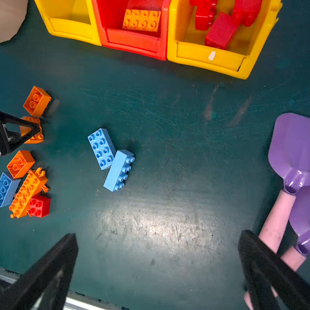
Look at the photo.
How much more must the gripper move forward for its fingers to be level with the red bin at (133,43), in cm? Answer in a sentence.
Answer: To be level with the red bin at (133,43), the gripper must still advance 25.2 cm.
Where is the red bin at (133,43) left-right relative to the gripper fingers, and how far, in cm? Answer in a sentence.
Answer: Lining my fingers up with the red bin at (133,43) takes a sideways move of 2.5 cm to the left.
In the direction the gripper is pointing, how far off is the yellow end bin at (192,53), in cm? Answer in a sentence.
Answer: Only counting the approach direction, the yellow end bin at (192,53) is forward of the fingertip plane by 21.4 cm.
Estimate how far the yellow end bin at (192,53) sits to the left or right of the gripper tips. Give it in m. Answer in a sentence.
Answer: The horizontal offset in the image from the tool tip to the yellow end bin at (192,53) is 0.063 m to the right.
